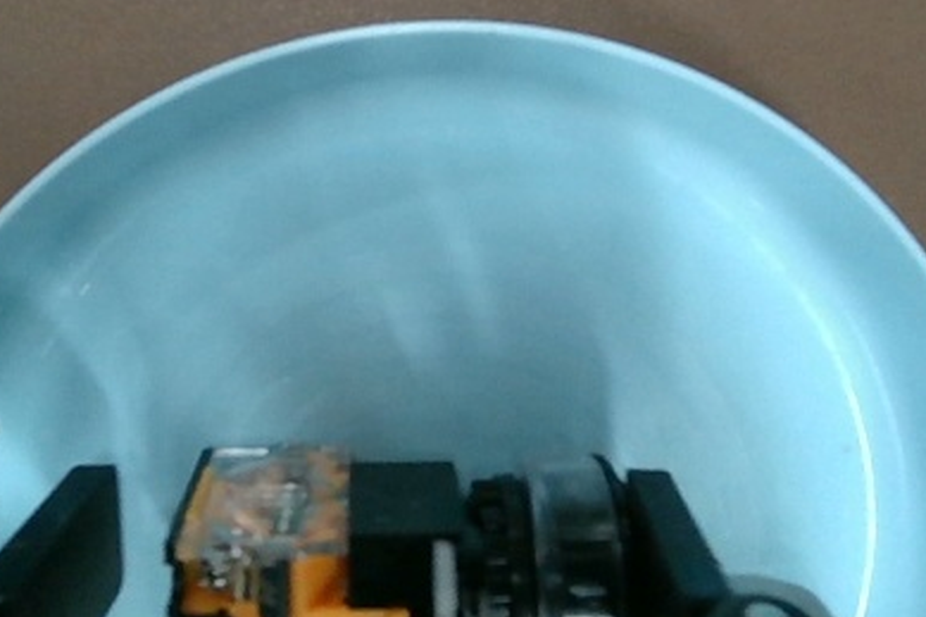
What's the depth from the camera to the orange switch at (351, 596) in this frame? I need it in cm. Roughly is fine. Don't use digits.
thirteen centimetres
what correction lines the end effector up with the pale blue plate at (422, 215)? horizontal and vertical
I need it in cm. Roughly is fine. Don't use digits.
one centimetre right and six centimetres up
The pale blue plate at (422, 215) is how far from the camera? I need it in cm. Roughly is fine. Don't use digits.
sixteen centimetres
